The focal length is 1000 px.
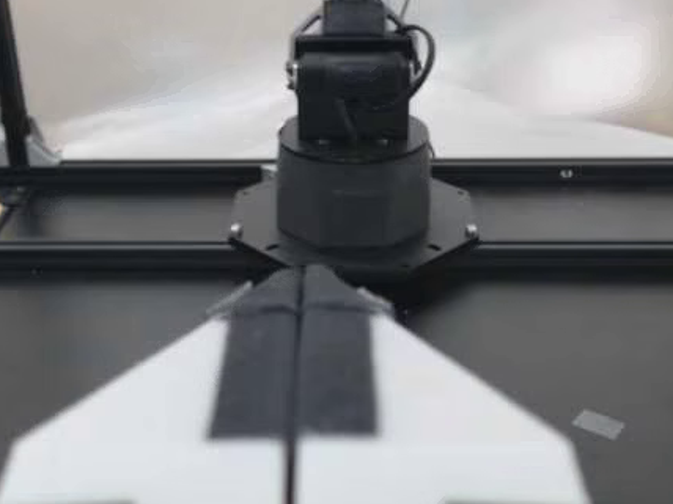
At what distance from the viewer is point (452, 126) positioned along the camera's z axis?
3.429 feet

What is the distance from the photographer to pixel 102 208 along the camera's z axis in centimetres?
90.7

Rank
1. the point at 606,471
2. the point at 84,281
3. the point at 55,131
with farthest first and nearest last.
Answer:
the point at 55,131 > the point at 84,281 > the point at 606,471

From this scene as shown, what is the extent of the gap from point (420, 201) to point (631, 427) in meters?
0.204

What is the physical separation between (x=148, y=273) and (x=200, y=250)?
4.6cm

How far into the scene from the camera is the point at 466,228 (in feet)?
2.391

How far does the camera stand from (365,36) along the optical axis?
62.2 centimetres

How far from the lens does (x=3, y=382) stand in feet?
2.174

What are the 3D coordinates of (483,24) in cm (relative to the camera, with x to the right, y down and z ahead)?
(14.9, -23.2, 104.1)

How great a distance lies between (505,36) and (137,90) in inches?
14.84

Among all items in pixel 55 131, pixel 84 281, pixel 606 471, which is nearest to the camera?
pixel 606 471

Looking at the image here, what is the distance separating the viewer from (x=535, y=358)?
68.3cm

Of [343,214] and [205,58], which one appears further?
[205,58]

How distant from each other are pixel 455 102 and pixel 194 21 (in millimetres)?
295

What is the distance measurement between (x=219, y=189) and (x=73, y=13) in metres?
0.219

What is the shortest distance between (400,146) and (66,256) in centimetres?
30.0

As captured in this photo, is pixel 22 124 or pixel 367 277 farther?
pixel 22 124

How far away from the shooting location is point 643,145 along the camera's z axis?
1023 mm

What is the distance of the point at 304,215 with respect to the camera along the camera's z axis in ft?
2.237

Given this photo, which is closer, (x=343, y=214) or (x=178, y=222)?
(x=343, y=214)

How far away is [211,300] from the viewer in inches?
29.81

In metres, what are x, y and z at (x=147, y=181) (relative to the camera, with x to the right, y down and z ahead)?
(-0.181, -0.068, 0.956)

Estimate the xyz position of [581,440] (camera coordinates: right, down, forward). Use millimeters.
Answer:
(147, 113, 604)
